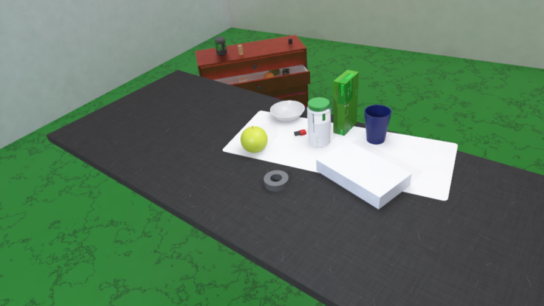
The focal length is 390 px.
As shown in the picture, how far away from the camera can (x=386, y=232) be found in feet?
2.914

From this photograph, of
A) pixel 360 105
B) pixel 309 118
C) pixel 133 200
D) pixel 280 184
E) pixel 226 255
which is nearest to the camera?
pixel 280 184

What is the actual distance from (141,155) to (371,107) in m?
0.710

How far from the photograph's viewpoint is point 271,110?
4.318ft

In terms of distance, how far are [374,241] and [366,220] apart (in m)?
0.067

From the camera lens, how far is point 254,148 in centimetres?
114.0

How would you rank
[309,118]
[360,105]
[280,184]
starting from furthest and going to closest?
[360,105]
[309,118]
[280,184]

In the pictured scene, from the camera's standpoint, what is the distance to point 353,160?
1.044m

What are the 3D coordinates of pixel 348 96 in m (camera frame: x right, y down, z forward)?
(0.224, -0.164, 1.152)

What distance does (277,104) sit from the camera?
135.3 centimetres

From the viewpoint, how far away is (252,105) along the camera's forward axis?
1420 mm

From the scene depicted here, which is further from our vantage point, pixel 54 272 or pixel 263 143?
pixel 54 272

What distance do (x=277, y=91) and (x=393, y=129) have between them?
0.802 m

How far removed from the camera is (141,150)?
4.090ft

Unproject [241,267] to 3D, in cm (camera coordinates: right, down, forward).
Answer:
(-14.0, 52.1, 179.7)

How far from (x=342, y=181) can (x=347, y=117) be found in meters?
0.256

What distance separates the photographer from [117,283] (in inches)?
70.28

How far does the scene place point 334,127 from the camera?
1.214m

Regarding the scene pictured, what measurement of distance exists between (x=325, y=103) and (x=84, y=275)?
1442 millimetres

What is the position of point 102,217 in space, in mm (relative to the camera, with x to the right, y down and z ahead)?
(-923, 352, 2148)

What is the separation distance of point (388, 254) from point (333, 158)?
0.308 m

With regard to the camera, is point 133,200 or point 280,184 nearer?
point 280,184
